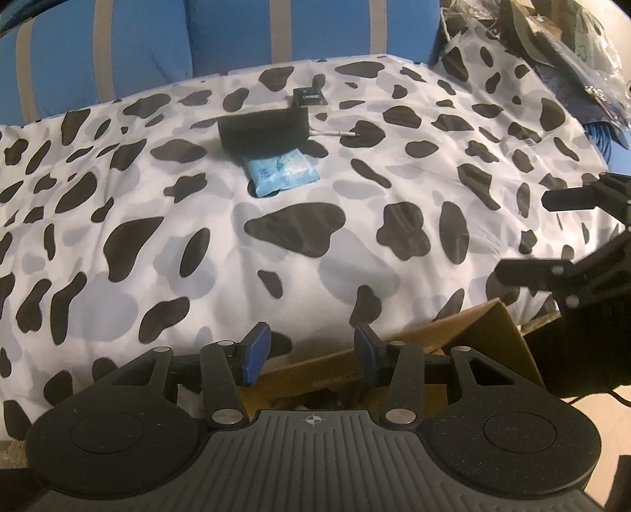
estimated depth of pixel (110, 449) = 1.6 in
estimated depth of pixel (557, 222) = 13.5 in
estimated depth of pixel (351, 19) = 18.4 in
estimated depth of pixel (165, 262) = 10.6 in
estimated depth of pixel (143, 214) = 12.0 in
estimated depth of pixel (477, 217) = 12.7 in
